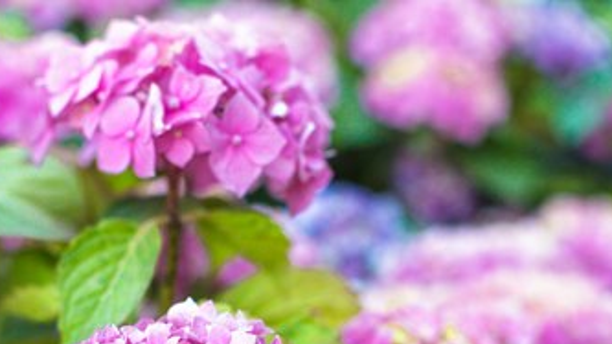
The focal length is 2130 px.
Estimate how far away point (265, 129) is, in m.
1.024
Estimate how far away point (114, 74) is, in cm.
103.4
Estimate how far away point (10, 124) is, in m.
1.359
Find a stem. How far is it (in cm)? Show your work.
Location: (171, 240)
Opposite edges: (164, 311), (175, 170)
Span in the image = √((175 - 164)² + (311 - 170)²) = 141 px
Actual span ≈ 7.4 cm
Depth = focal length × actual span / span in the image = 2130 × 7.4 / 141 = 111.8 cm
